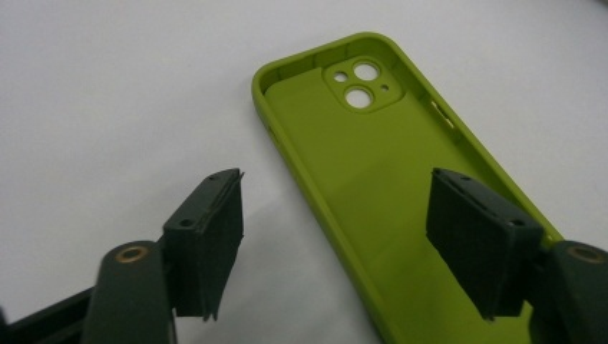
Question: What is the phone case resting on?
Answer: The phone case is on a plain white surface.

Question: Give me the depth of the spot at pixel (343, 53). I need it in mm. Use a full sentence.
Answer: The z-distance from the camera to the spot at pixel (343, 53) is 157 mm.

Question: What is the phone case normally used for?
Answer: Protecting a phone

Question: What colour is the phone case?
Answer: The phone case is green.

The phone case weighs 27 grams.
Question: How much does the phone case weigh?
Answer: 27 grams

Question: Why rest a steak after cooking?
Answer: Resting lets the juices settle so the meat stays moist.

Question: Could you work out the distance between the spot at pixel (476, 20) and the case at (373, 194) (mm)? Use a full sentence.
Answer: Between the spot at pixel (476, 20) and the case at (373, 194), the distance is 135 mm.

